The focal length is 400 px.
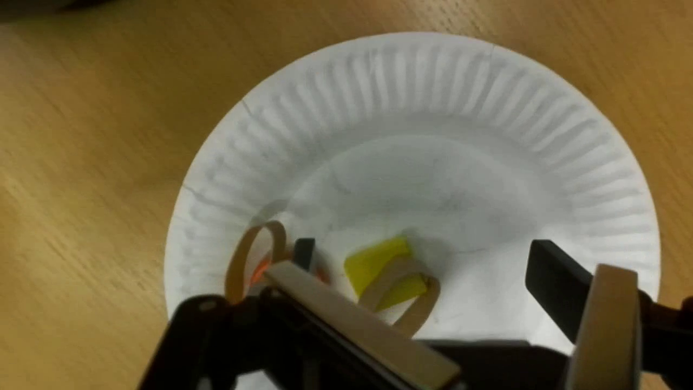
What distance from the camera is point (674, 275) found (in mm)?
200

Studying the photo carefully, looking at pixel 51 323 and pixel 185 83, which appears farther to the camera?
pixel 51 323

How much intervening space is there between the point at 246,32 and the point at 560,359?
0.175m

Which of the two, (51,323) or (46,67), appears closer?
(46,67)

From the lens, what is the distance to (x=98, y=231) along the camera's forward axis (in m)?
0.200

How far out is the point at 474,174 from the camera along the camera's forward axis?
7.50 inches

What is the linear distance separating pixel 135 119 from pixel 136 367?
5.12 inches

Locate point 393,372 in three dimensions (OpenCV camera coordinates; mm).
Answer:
(8, 33, 75)

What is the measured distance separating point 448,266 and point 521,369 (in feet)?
0.370

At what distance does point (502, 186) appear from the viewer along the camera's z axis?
191 mm

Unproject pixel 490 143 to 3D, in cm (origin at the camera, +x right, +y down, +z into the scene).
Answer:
(6.7, -2.5, 18.8)

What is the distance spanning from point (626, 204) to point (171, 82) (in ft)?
0.721

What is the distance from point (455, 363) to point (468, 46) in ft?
0.465

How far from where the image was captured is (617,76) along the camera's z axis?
185mm

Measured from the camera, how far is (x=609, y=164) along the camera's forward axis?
0.593 feet

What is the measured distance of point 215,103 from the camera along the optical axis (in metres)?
0.189

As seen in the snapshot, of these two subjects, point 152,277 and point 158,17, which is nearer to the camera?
point 158,17

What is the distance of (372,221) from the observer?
0.639ft

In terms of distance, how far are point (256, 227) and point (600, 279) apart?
0.468ft

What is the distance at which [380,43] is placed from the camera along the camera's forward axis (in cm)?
17.3

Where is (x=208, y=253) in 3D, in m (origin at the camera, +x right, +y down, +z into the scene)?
(-0.068, 0.027, 0.193)
